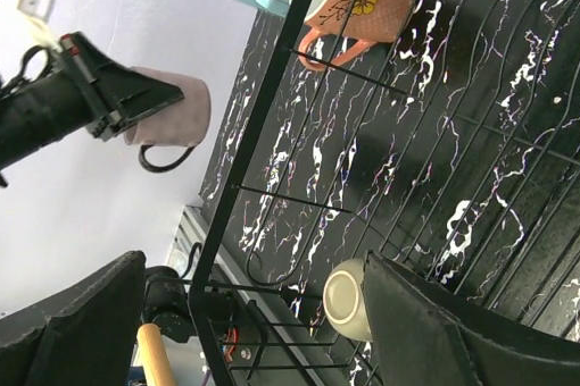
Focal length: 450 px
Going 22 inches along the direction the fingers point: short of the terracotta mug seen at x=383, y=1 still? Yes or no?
no
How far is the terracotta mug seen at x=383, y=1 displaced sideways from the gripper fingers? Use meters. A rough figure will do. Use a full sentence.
Seen from the wrist camera, the terracotta mug seen at x=383, y=1 is offset from the fingertips by 0.12 meters right.
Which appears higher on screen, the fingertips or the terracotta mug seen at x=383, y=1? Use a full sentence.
The terracotta mug seen at x=383, y=1 is higher in the shot.
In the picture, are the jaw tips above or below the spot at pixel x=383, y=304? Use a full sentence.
The jaw tips appear above the spot at pixel x=383, y=304 in the picture.
